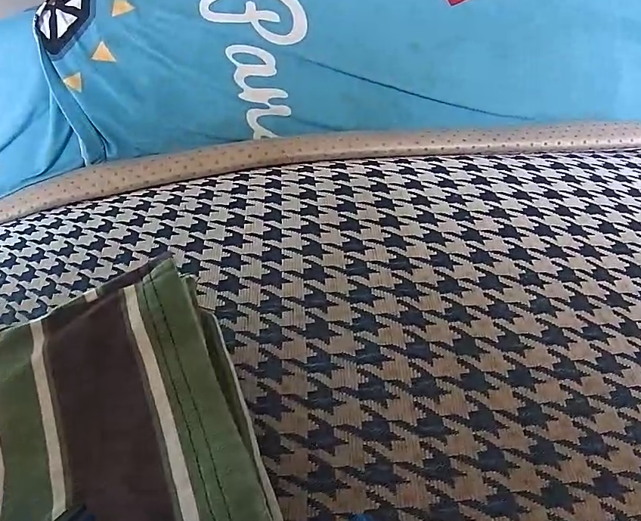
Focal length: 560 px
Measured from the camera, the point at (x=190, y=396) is 0.21 metres away.
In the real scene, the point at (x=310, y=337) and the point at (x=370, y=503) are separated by 0.10 metres, point to point.
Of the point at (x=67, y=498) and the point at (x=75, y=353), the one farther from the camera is the point at (x=75, y=353).
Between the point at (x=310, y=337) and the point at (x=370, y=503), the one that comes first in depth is the point at (x=370, y=503).
